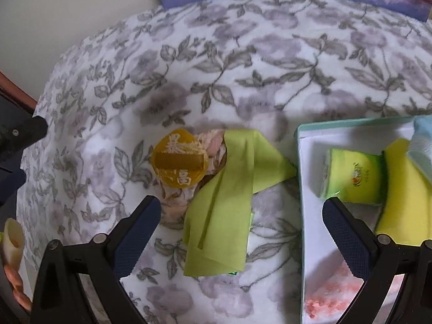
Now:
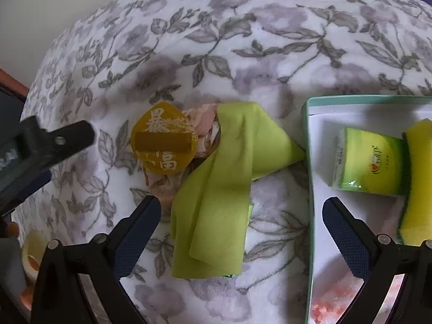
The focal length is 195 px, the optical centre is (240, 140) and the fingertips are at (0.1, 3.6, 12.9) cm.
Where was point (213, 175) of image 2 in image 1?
[221, 189]
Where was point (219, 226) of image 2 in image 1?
[226, 230]
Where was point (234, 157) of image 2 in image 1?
[238, 174]
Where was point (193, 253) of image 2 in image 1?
[204, 253]
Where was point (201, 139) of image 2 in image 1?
[211, 159]
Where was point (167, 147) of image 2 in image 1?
[183, 166]
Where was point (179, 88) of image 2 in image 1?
[189, 113]
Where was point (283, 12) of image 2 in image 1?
[280, 44]
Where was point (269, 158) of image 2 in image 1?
[267, 174]
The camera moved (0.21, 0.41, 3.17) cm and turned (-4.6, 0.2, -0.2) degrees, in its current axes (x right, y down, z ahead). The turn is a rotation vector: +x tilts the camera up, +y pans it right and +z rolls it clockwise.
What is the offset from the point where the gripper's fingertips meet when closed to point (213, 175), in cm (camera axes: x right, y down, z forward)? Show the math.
Same point in image 1: (221, 189)
Lens distortion: small
Without the rotation = (221, 189) rotated by (4.6, -0.2, 0.2) degrees = (220, 173)
Parallax in x = 220 - 213 = 7 px, too small to triangulate
Estimated depth ≈ 13.2 cm
Right of the camera = (x - centre x) * depth / focal length = (213 - 240) * 13.2 / 195 = -1.8 cm
Down from the camera = (y - centre y) * depth / focal length = (175 - 140) * 13.2 / 195 = 2.4 cm
From the fingertips = (right, down, depth) - fingertips = (-1.8, 2.4, 13.2) - (0.1, 3.6, 12.9) = (-1.9, -1.2, 0.3) cm
Between the fingers? maybe
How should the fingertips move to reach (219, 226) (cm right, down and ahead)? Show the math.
Same point in image 1: (226, 230)
Lens distortion: too large to triangulate
Estimated depth ≈ 12.1 cm
Right of the camera ≈ -1.4 cm
Down from the camera ≈ 5.8 cm
From the fingertips = (right, down, depth) - fingertips = (-1.4, 5.8, 12.1) - (0.1, 3.6, 12.9) = (-1.5, 2.2, -0.8) cm
Between the fingers? no
